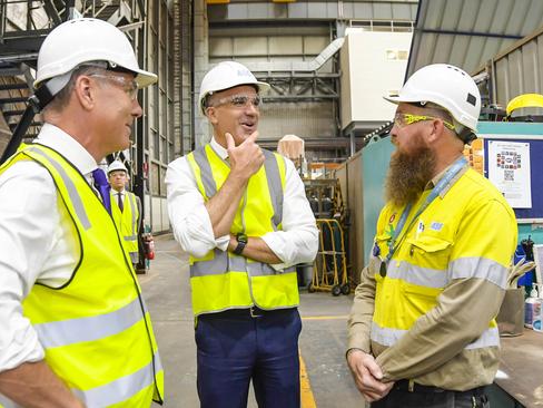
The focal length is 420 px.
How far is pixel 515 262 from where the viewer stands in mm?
2677

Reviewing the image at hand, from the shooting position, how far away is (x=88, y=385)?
1.12 metres

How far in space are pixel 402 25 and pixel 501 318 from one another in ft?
67.4

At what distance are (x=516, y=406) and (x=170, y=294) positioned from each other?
263 inches

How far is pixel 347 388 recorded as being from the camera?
365 cm

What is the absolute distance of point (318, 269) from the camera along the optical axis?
8.26m

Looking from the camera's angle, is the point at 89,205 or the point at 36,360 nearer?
the point at 36,360

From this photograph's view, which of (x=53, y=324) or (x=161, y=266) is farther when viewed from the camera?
(x=161, y=266)

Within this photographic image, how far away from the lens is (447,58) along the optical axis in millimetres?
6618

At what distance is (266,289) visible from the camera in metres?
1.81

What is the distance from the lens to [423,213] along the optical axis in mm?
1609

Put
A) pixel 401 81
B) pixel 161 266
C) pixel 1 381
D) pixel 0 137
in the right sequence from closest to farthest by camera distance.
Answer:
pixel 1 381
pixel 0 137
pixel 161 266
pixel 401 81

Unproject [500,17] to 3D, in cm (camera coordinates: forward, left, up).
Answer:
(601, -336, 274)

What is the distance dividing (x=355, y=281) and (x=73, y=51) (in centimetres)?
723

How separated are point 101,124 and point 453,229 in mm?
1219

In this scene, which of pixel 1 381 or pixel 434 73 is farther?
pixel 434 73

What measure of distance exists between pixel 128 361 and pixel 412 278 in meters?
1.01

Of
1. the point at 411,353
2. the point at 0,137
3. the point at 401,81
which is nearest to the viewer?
the point at 411,353

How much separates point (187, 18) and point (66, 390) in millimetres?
22190

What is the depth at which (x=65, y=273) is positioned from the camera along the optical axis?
1.08m

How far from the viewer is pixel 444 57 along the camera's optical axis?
6.65m

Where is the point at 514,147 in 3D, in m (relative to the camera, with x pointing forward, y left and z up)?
(2.79, -1.66, 0.38)

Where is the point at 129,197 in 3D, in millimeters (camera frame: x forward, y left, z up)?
(7454, 2481, 108)
